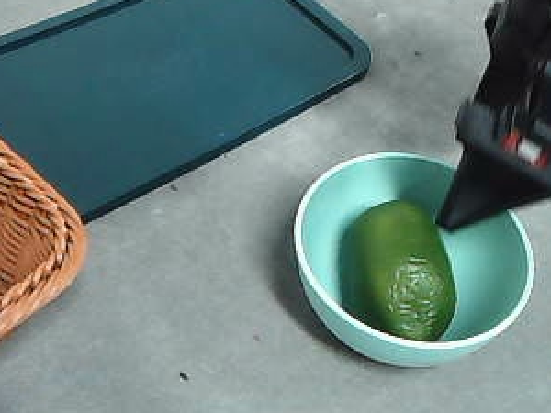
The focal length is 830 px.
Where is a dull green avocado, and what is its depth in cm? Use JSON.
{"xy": [397, 278], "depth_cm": 42.2}
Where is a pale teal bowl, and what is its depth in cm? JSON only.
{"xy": [493, 261], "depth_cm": 44.5}
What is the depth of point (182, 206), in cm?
49.3
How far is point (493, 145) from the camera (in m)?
0.415
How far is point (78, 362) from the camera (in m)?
0.419
